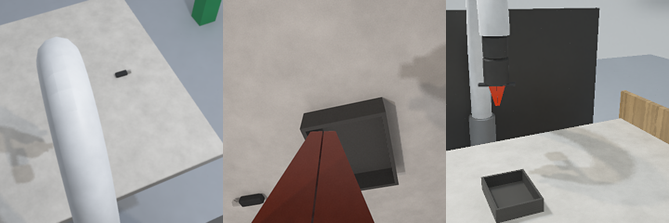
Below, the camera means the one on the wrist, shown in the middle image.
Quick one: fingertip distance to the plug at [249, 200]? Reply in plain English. 0.355 meters away.
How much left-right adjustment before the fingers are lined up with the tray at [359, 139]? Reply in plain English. For the tray at [359, 139]: 0.029 meters to the right.
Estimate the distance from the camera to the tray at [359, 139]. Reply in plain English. Somewhere near 0.319 meters.
